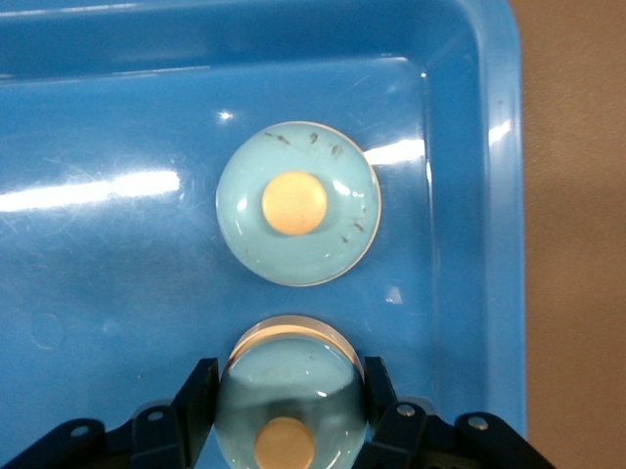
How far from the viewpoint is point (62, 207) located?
0.16m

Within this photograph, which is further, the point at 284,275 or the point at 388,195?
the point at 388,195

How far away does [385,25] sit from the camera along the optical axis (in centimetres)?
13.9

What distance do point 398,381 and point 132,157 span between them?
0.492 ft

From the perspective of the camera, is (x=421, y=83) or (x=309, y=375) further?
(x=421, y=83)

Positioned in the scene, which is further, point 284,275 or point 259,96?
point 259,96

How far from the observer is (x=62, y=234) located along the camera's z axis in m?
0.16

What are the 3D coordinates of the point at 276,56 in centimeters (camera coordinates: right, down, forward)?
(-1.6, -7.3, 15.2)

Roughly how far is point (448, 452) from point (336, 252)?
6.6 centimetres

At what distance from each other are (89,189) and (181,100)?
0.06 metres

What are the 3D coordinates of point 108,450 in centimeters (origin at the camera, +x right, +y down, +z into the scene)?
(-5.7, 6.0, 10.4)

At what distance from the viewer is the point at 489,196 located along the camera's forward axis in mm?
130

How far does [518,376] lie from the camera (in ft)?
0.44

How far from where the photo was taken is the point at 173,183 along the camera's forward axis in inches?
6.34

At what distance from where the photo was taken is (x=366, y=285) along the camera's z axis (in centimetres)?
16.2

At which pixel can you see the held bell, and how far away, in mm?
(290, 410), 128 mm

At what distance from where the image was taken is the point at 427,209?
159mm

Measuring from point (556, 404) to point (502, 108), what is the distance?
13.1 cm
